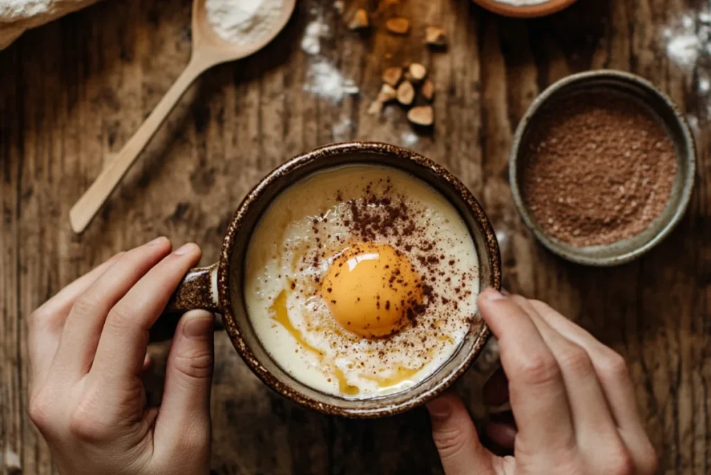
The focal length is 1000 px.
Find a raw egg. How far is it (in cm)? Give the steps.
Position in the image: (372, 289)
Opposite edges: (323, 281), (421, 298)
Span in the image = sqrt((421 - 323)^2 + (298 - 281)^2) = 99 px
Actual span ≈ 4.1 cm
Depth = focal length * actual span / span in the image = 1000 * 4.1 / 99 = 41.4 cm
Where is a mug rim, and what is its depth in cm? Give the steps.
Position in the image: (296, 167)
Opposite edges: (246, 363), (462, 183)
Span in the image = sqrt((462 - 246)^2 + (363 - 183)^2) = 281 px
Actual span ≈ 10.8 cm
Depth = focal length * actual span / span in the image = 1000 * 10.8 / 281 = 38.4 cm
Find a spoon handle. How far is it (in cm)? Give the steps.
Position in the image: (130, 151)
Opposite edges: (71, 229), (200, 60)
Span in the image = sqrt((200 - 71)^2 + (229 - 60)^2) = 213 px
Actual span ≈ 9.8 cm
Depth = focal length * actual span / span in the image = 1000 * 9.8 / 213 = 46.0 cm
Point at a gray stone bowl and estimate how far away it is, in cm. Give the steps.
Position in the image: (678, 188)
Opposite edges: (611, 265), (616, 71)
Span in the image = sqrt((616 - 611)^2 + (265 - 71)^2) = 194 px
Actual span ≈ 8.8 cm
Depth = focal length * actual span / span in the image = 1000 * 8.8 / 194 = 45.4 cm
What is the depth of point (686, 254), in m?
0.47
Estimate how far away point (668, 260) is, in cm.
47.4
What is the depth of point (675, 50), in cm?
47.8
